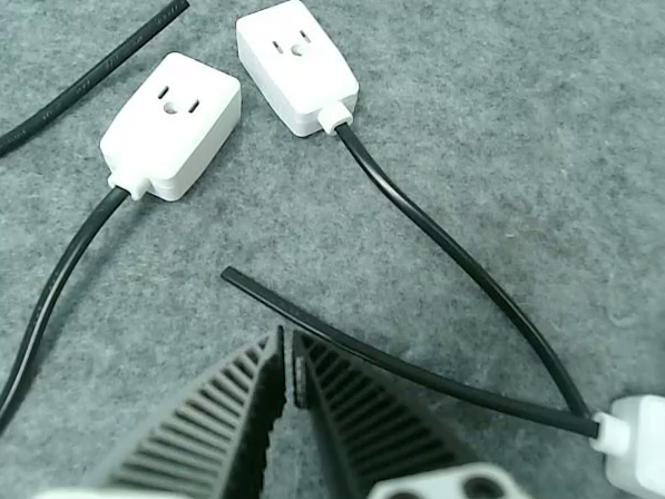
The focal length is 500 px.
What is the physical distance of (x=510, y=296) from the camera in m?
0.174

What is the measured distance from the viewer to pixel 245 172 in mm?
185

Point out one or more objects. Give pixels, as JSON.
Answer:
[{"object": "black cord", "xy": [427, 373]}]

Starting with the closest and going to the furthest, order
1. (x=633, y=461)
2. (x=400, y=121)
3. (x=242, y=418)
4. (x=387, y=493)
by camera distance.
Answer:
(x=387, y=493) < (x=242, y=418) < (x=633, y=461) < (x=400, y=121)

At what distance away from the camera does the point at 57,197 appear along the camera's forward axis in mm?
174

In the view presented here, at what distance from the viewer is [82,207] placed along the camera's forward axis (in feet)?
0.569

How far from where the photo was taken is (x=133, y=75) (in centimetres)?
19.7

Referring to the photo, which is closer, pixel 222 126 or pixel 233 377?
pixel 233 377

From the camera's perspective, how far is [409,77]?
0.212 m

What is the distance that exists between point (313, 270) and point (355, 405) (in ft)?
0.264

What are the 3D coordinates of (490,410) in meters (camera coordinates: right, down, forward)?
(0.051, 0.051, 0.160)

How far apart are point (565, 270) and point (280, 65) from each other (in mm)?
127

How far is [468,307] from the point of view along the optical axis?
0.174 meters

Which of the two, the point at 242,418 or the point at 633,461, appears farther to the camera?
the point at 633,461

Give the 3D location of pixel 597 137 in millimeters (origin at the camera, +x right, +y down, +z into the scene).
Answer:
(110, -47, 210)

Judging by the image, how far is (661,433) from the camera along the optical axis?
0.146 m

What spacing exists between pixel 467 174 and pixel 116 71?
141 millimetres

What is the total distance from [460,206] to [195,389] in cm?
12.4
